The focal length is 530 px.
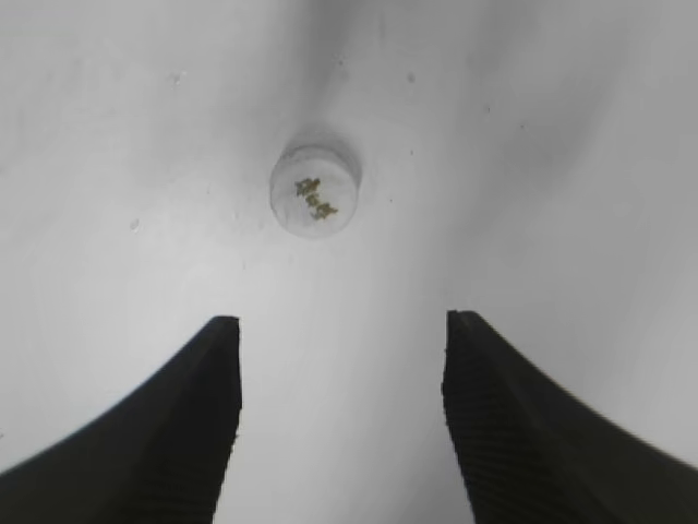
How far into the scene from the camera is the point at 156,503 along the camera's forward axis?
0.069 m

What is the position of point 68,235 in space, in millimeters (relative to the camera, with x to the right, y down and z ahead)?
(-97, -2, 185)

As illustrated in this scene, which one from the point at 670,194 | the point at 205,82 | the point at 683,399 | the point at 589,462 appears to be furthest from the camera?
the point at 683,399

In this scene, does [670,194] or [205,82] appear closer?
[205,82]

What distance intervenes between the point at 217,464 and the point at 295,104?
11.1cm

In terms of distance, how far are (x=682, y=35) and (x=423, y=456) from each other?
186 millimetres

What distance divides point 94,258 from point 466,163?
13.3 cm

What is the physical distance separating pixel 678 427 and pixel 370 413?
13.6cm

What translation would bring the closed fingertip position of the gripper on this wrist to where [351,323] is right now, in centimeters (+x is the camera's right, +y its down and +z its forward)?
(0.1, 0.6, 8.5)

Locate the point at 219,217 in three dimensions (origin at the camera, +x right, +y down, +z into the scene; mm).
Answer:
(-46, -8, 185)

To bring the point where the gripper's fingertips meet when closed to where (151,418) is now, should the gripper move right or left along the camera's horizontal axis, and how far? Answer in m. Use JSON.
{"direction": "left", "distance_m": 0.028}

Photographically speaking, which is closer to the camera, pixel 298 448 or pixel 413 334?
pixel 413 334

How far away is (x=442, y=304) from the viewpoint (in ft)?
0.669

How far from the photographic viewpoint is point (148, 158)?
175 mm

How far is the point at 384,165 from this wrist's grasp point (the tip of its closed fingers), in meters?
0.079

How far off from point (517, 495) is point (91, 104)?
159mm

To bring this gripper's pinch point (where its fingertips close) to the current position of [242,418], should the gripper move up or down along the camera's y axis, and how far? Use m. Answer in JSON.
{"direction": "down", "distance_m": 0.047}

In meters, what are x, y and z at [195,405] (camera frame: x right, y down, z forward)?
(-0.025, 0.026, 0.087)

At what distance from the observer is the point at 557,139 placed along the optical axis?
0.587 ft

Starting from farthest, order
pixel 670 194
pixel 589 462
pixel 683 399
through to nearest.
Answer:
pixel 683 399
pixel 670 194
pixel 589 462

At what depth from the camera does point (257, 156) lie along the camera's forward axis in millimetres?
177

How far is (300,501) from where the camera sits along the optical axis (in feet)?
0.800

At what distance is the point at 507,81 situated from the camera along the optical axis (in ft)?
0.558

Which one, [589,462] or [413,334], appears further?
[413,334]

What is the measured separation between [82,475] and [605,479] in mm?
62

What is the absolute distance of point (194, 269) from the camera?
0.193m

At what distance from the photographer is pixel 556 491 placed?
63mm
